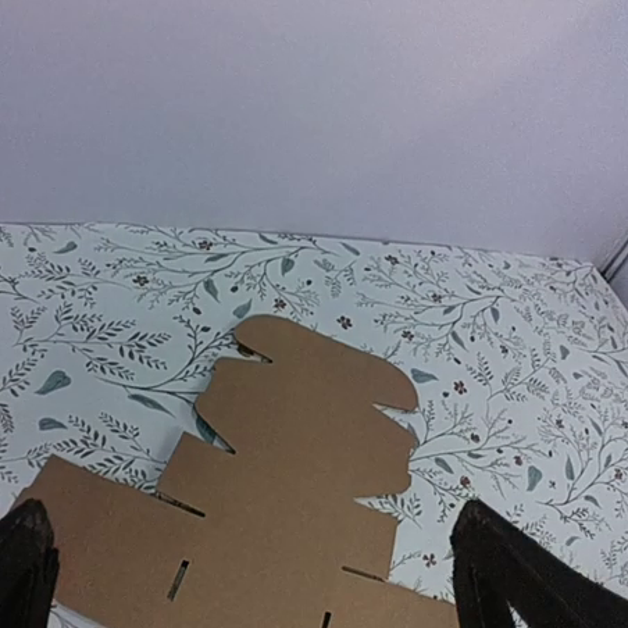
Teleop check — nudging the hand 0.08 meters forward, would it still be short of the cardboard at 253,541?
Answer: yep
